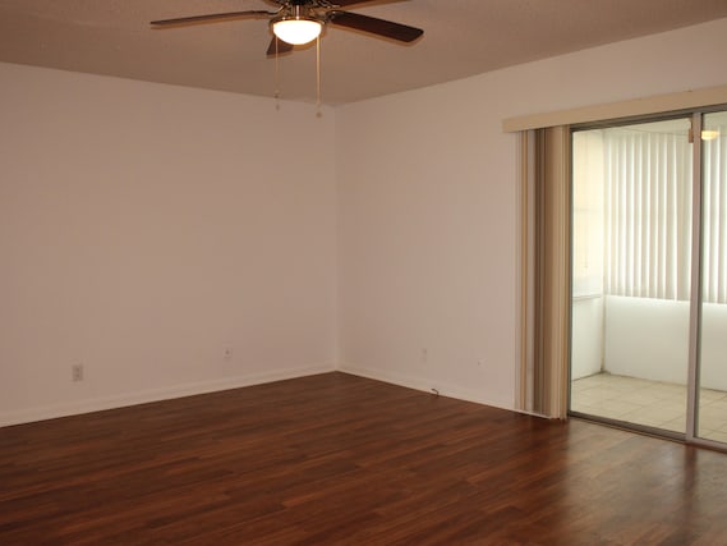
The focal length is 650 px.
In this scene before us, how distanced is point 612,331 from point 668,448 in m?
0.90

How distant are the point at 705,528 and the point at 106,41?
437 cm

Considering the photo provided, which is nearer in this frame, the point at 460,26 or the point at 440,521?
the point at 440,521

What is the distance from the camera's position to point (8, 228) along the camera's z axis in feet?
15.6

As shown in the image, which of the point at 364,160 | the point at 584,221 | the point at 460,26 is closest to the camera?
the point at 460,26

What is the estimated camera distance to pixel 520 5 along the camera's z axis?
358cm

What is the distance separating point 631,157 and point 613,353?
1402 millimetres

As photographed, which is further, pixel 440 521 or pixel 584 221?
pixel 584 221

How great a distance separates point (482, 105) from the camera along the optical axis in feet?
17.1

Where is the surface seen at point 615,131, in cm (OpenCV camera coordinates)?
(178, -100, 458)

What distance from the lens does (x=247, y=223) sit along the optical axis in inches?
235

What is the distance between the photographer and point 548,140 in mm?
4789

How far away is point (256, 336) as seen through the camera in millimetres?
6054

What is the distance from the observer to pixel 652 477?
3677 mm

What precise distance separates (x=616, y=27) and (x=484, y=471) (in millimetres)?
2821

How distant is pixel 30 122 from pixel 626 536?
4719 millimetres

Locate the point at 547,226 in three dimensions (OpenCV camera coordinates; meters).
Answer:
(1.37, -0.34, 4.84)

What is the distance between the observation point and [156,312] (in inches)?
214

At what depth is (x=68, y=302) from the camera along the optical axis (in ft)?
16.4

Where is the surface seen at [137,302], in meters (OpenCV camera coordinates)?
(-1.86, 0.24, 5.35)

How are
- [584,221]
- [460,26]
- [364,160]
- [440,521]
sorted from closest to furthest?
[440,521], [460,26], [584,221], [364,160]

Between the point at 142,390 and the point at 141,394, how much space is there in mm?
32

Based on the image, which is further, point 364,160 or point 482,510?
point 364,160
